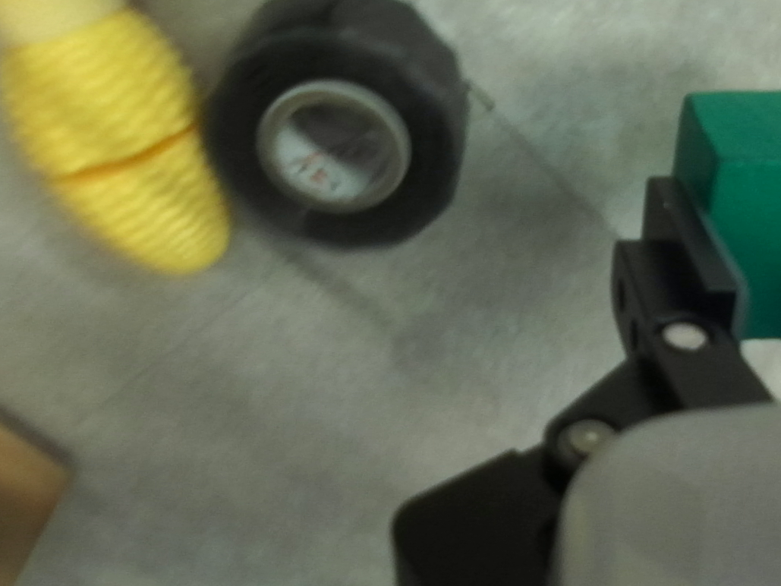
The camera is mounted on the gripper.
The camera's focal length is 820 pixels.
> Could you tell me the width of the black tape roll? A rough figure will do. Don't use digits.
Five centimetres.
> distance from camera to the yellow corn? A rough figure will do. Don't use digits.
Seventeen centimetres.
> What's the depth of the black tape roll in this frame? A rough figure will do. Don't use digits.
Seventeen centimetres.
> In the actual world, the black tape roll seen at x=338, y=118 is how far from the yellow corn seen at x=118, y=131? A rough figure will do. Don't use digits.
Five centimetres.
